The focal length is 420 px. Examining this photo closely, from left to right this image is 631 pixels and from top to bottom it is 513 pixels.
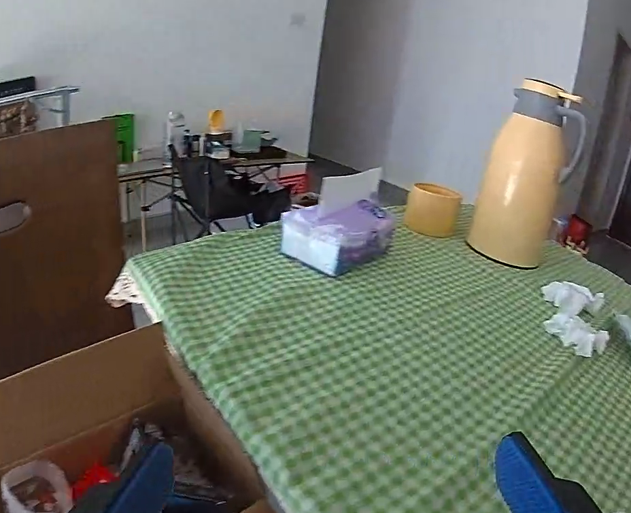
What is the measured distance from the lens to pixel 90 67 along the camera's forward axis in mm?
1857

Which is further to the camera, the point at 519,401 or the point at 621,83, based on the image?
the point at 621,83

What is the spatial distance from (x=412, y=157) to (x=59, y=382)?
11.495 feet

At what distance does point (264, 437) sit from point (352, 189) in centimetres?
35.3

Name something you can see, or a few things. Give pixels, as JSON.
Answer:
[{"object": "cardboard box", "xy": [87, 480]}]

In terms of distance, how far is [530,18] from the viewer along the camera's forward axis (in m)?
2.372

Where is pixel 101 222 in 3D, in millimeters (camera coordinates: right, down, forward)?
(-315, -60, 563)

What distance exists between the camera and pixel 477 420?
12.32 inches

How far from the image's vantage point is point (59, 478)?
309mm

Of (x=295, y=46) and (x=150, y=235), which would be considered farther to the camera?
(x=295, y=46)

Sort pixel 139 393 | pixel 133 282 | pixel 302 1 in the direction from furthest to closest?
pixel 302 1 → pixel 133 282 → pixel 139 393

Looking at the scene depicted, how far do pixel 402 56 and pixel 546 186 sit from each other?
10.776 ft

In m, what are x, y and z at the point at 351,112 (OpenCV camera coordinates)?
(0.339, -1.443, 3.995)

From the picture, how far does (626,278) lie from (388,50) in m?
2.894

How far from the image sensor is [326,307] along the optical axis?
0.455 meters

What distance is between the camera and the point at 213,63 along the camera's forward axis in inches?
90.42

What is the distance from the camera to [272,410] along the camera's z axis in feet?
1.005

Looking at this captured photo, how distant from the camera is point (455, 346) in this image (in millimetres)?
411
